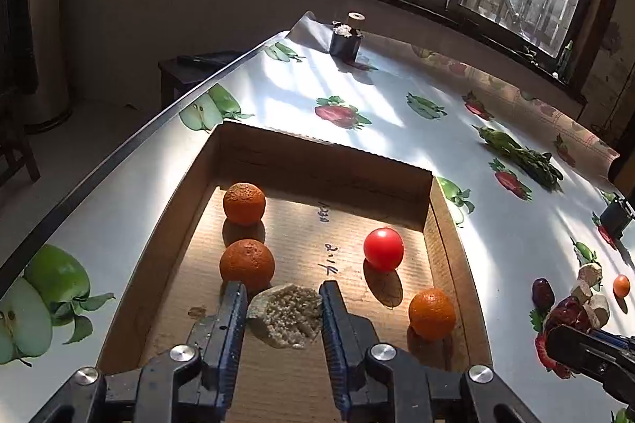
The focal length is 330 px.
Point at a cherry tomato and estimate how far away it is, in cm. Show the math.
Pixel: (382, 246)
Edges: (379, 228), (388, 271)
Apparent size = sqrt((388 - 379)**2 + (271 - 228)**2) = 44 px
Real size ~ 3.1 cm
Distance from the camera = focal length * real size / apparent size = 330 * 3.1 / 44 = 23.2 cm
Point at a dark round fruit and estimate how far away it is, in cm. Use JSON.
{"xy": [541, 291], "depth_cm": 22.5}
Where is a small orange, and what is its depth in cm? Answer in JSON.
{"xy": [429, 312], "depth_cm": 18.2}
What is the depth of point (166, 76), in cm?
108.2
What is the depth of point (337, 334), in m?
0.09
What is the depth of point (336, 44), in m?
0.57
